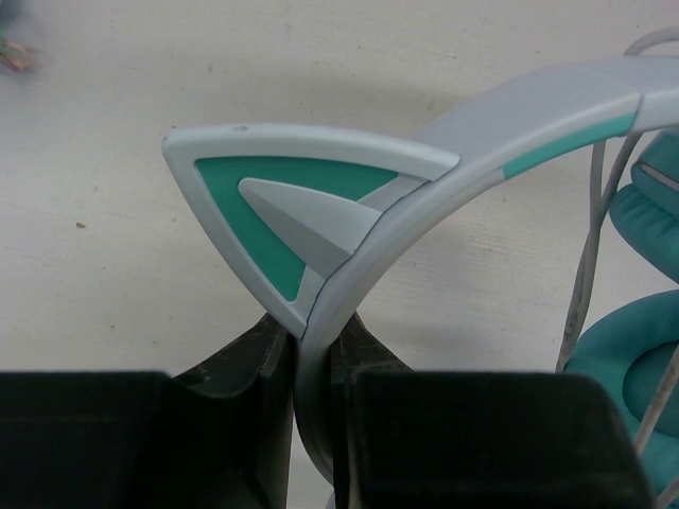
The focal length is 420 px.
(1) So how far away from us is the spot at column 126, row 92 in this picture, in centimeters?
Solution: Close to 31.1 cm.
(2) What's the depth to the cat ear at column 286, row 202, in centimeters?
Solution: Around 8.1 cm.
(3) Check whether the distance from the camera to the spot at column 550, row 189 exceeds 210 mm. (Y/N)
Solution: Y
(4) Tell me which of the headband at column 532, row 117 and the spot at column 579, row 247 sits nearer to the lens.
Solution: The headband at column 532, row 117, I think.
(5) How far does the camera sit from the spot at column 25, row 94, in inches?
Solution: Roughly 12.2 in.
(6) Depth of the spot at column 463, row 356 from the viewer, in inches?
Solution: Roughly 12.1 in.
